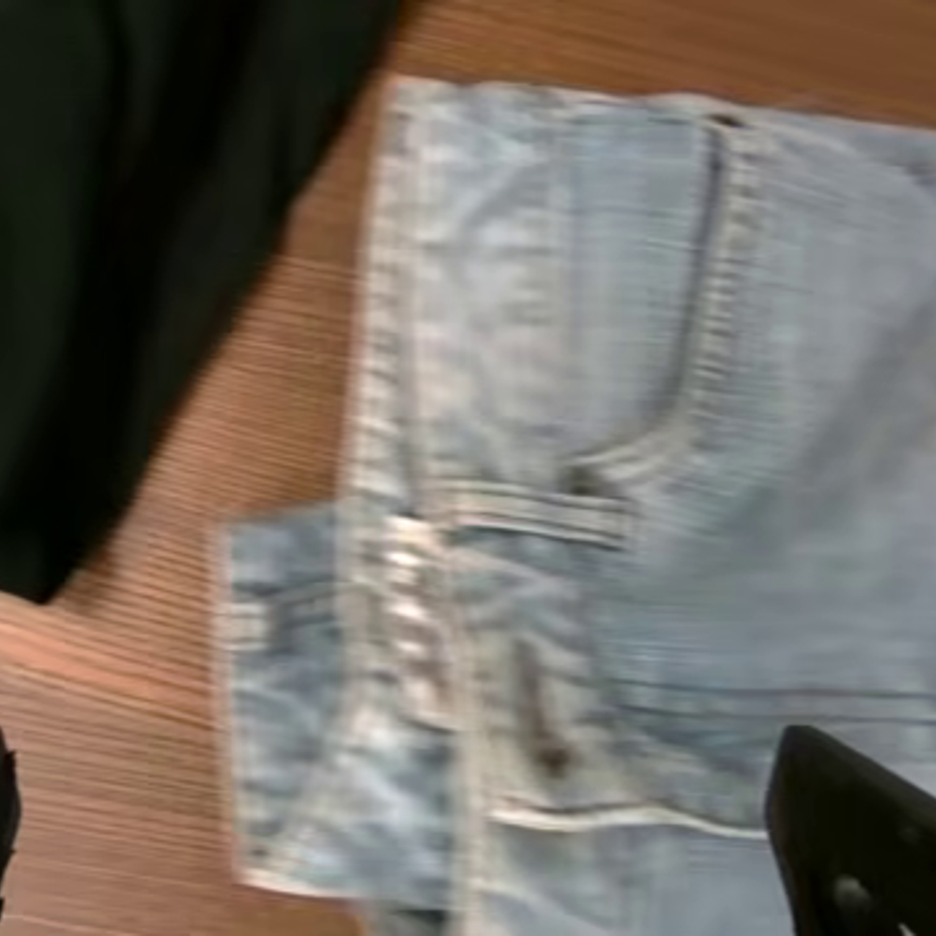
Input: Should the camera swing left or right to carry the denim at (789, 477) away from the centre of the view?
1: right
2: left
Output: 2: left
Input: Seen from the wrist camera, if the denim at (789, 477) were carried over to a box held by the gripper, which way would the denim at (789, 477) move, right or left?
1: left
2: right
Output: 1: left
